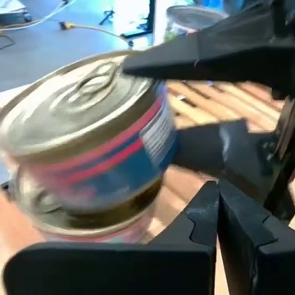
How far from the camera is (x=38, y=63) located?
2.358m

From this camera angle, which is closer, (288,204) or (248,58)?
(248,58)

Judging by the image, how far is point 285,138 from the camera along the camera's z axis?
138 mm

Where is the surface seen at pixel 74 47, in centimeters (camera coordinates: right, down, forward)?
(-66.8, -93.3, 260.2)

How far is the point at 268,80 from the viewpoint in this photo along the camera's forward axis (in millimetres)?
101

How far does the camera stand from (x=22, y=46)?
2.572m

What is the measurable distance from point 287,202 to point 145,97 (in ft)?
0.312

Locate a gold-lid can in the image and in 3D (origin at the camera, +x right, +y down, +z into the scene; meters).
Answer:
[89,132], at (-0.022, -0.006, 0.107)

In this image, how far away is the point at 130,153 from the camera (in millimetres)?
117

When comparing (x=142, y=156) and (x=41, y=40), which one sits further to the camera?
(x=41, y=40)

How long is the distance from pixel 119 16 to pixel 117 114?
10.965ft

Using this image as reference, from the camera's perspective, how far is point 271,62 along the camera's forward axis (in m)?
0.098

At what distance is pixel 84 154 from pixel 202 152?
64mm

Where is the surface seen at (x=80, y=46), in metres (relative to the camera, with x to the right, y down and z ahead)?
(-0.611, -0.946, 2.608)

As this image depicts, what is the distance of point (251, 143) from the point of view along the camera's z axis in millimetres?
150

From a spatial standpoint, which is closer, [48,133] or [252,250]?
[252,250]

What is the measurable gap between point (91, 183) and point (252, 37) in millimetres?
93

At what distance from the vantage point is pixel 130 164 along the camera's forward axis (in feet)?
0.391
